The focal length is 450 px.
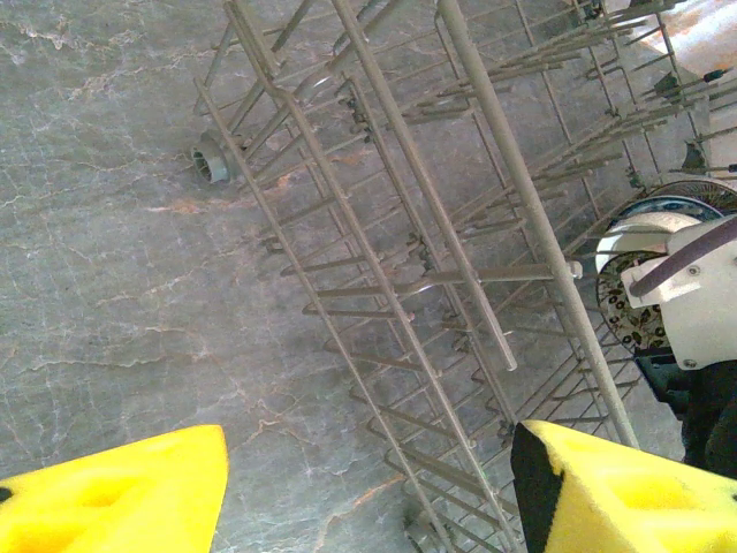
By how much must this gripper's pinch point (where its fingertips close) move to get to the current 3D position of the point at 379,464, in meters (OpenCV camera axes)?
(0.012, 0.118, 0.274)

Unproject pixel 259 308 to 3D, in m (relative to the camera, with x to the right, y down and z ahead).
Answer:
(-0.075, 0.022, 0.330)

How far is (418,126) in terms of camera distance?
410 mm

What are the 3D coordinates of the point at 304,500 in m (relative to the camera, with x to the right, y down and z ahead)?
(-0.043, 0.166, 0.335)

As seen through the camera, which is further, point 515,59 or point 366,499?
point 515,59

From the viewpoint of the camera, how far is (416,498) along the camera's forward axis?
0.380 meters

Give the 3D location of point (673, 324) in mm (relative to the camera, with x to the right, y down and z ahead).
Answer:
(179, 27, 258)

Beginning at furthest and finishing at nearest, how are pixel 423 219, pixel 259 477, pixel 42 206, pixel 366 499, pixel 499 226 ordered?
pixel 499 226, pixel 423 219, pixel 366 499, pixel 259 477, pixel 42 206

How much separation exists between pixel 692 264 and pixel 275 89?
227 millimetres

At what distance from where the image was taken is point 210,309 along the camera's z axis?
313 millimetres

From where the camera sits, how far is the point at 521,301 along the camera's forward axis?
454mm

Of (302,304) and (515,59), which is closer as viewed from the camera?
(302,304)

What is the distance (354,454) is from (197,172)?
0.243 m

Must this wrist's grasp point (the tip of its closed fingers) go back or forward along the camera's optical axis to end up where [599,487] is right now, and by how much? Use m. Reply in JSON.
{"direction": "back", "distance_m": 0.029}

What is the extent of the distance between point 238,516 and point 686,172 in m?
0.578

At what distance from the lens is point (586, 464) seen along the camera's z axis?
0.231ft

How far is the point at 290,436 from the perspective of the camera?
0.334 m

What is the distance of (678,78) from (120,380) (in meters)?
0.593

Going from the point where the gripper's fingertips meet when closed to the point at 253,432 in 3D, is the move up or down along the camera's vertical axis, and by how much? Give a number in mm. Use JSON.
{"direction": "down", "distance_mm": 76}

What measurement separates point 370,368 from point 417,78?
10.32 inches

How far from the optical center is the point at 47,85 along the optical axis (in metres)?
0.276

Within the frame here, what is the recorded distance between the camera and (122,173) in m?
0.293

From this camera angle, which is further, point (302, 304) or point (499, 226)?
point (499, 226)

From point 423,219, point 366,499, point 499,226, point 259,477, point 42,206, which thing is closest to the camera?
point 42,206

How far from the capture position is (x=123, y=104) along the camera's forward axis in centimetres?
29.6

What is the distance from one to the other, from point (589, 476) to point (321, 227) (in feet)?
1.004

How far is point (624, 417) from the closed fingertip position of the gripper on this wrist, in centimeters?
9.0
